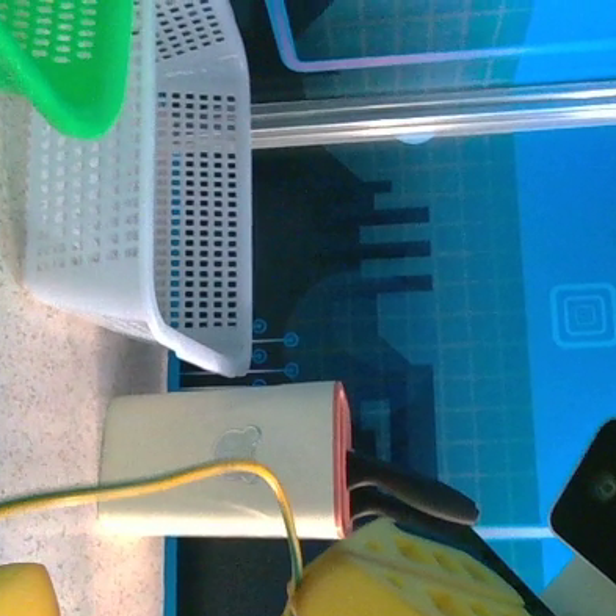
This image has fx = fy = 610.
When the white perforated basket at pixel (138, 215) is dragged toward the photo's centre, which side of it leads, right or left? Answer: right
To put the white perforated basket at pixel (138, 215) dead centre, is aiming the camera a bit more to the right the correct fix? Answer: no
